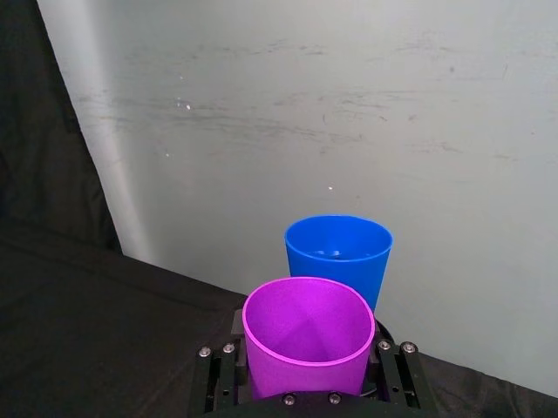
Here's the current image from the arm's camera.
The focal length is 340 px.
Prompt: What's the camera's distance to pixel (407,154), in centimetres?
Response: About 56.2 centimetres.

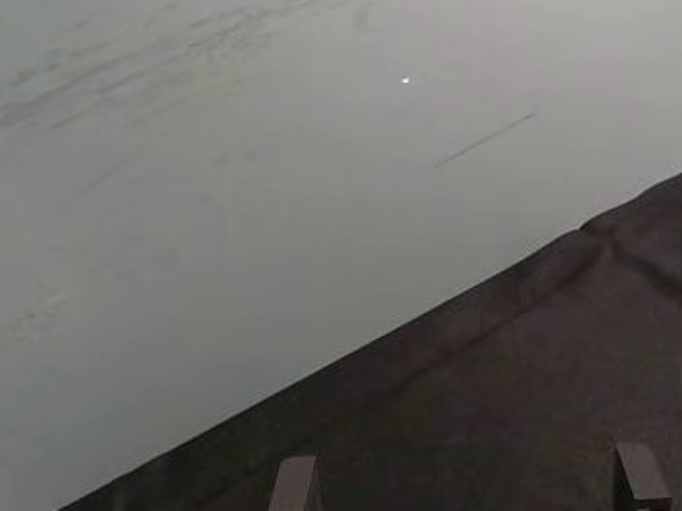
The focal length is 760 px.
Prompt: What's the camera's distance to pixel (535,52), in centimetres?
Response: About 70.1 centimetres.

